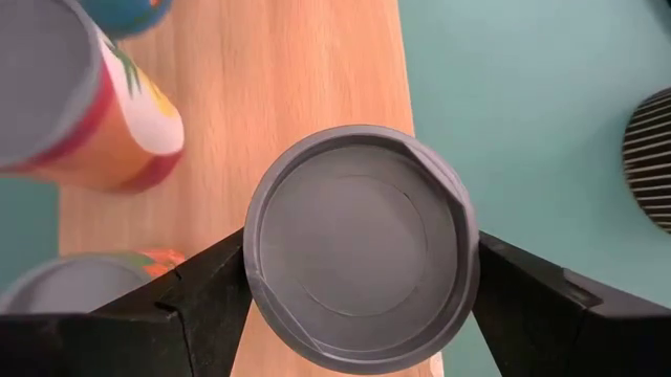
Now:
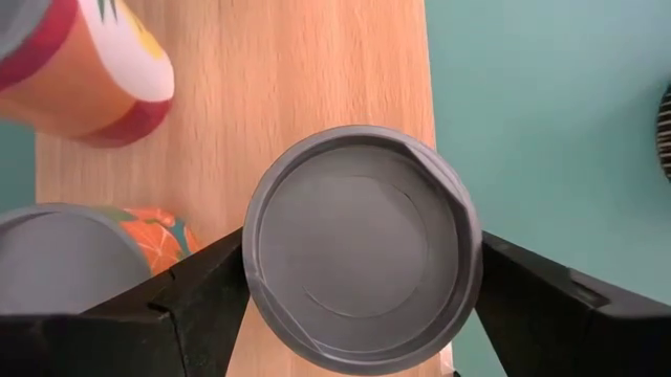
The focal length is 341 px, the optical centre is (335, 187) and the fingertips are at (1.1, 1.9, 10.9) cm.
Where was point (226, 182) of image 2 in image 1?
[232, 222]
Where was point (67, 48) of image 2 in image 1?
[104, 125]
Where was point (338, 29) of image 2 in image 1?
[329, 83]
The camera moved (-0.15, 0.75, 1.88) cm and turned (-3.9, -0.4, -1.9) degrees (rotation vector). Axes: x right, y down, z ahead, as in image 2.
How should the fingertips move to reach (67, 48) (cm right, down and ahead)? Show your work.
Same point in image 1: (104, 125)
Lens distortion: small
Corrected for the turn = (104, 125) rotated by (3.9, 0.4, 1.9) degrees = (106, 93)
Shift in y = 93 − 48 = 45 px
Pixels from centre = 93 − 187 = -94 px
Depth = (focal length × move down − pixels from centre × move ahead) / shift = (341 × 0.75 − (-94) × 1.88) / 45 = (255.75 − (-176.72)) / 45 = 432.47 / 45 = 9.6 cm
Right of the camera ≈ -7.7 cm
Down from the camera ≈ -4.0 cm
From the fingertips = (right, down, depth) − fingertips = (-7.7, -4.0, 9.6) − (1.1, 1.9, 10.9) = (-8.8, -5.9, -1.3) cm
Would closing now pinch that exact spot? no
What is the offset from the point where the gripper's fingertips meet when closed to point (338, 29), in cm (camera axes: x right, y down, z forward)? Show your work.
Same point in image 1: (329, 83)
Lens distortion: small
Corrected for the turn = (329, 83) rotated by (3.9, 0.4, 1.9) degrees = (335, 57)
Shift in y = 57 − 29 = 28 px
Pixels from centre = 57 − 187 = -130 px
Depth = (focal length × move down − pixels from centre × move ahead) / shift = (341 × 0.75 − (-130) × 1.88) / 28 = (255.75 − (-244.4)) / 28 = 500.15 / 28 = 17.9 cm
Right of the camera = (x − centre x) × depth / focal length = (338 − 335) × 17.9 / 341 = 0.2 cm
Down from the camera = (y − centre y) × depth / focal length = (29 − 187) × 17.9 / 341 = -8.3 cm
From the fingertips = (right, down, depth) − fingertips = (0.2, -8.3, 17.9) − (1.1, 1.9, 10.9) = (-0.9, -10.2, 7.0) cm
Would closing now pinch that exact spot? no
